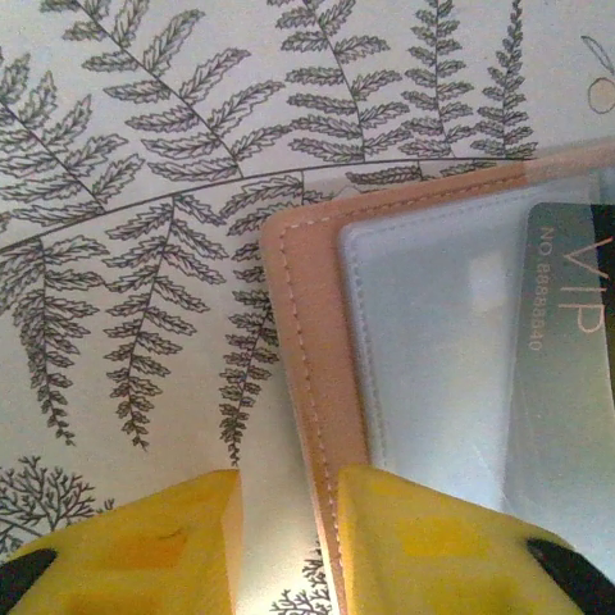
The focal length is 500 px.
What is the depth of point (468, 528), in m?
0.069
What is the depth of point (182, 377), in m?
0.092
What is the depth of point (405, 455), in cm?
10.1
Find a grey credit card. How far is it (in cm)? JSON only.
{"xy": [602, 308], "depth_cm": 10.4}
